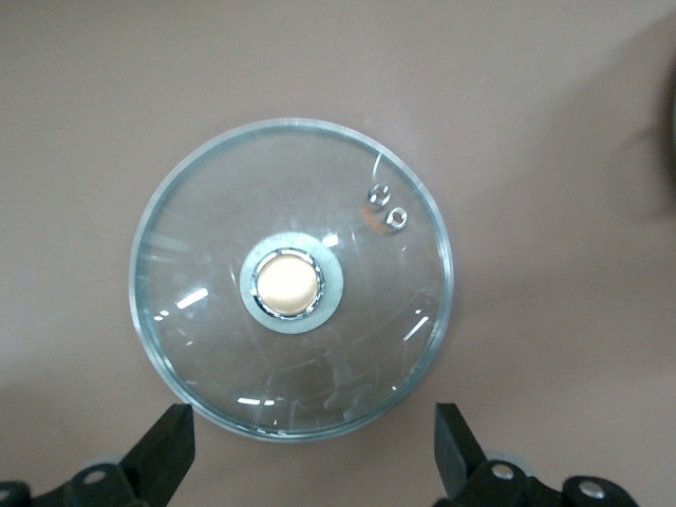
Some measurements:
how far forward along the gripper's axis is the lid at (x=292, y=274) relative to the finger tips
About 4 in.
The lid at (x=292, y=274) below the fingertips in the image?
No.
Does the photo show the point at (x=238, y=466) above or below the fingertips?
Below.
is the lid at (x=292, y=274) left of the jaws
Yes.
